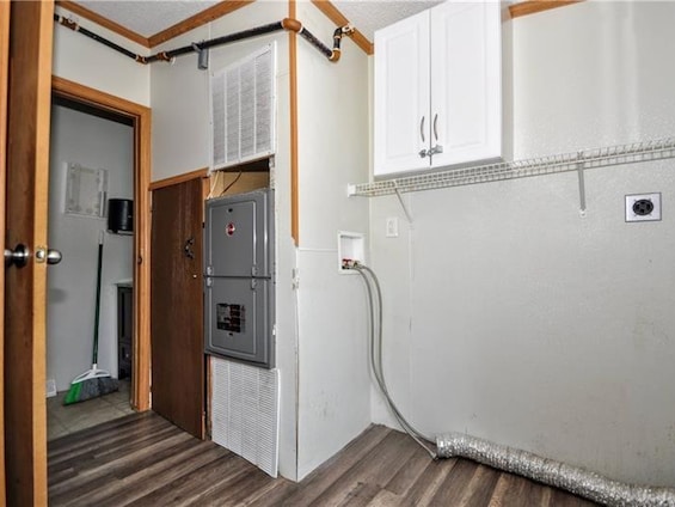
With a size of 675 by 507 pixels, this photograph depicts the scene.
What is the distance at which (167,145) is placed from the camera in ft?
8.56

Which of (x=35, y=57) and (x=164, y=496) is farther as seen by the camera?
(x=164, y=496)

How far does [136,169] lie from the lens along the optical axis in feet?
8.96

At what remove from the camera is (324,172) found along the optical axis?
2083mm

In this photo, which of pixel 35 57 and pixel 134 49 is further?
pixel 134 49

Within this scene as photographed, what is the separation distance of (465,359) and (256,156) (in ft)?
5.48

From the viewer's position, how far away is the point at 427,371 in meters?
2.22

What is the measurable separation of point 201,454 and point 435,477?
1.31 m

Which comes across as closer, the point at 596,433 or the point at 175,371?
the point at 596,433

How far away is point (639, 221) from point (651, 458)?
109cm

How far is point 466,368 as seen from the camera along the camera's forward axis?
2085 mm

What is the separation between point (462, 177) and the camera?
2.03 m

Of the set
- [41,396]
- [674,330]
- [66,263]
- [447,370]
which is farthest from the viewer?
[66,263]

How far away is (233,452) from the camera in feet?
6.97

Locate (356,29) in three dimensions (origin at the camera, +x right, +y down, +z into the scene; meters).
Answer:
(0.12, -1.42, 2.29)

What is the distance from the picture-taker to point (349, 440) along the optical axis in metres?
2.22

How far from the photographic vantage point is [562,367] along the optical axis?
5.97 ft

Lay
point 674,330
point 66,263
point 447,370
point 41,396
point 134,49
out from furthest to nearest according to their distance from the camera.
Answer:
1. point 66,263
2. point 134,49
3. point 447,370
4. point 674,330
5. point 41,396

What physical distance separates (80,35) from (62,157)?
119cm

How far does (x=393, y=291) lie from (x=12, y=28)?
2.04 metres

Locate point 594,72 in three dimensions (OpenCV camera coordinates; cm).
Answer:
(128, -90, 176)

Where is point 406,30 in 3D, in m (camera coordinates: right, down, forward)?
(0.39, -1.25, 2.01)

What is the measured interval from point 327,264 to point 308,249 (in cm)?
18
